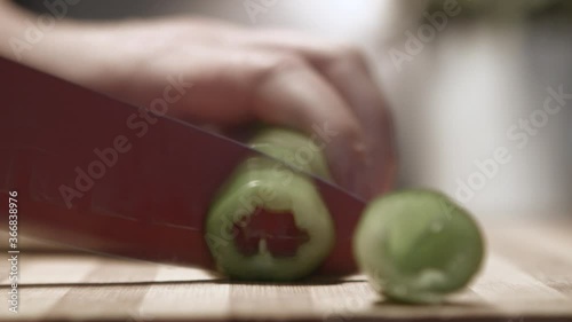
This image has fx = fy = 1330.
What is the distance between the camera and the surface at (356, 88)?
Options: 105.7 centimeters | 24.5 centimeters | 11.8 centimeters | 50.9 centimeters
50.9 centimeters

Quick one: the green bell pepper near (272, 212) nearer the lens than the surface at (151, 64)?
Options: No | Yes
Yes

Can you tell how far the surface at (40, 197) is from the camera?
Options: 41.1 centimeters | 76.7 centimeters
41.1 centimeters

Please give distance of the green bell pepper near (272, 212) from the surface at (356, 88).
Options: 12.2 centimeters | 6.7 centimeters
12.2 centimeters

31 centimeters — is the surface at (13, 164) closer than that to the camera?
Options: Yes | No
No

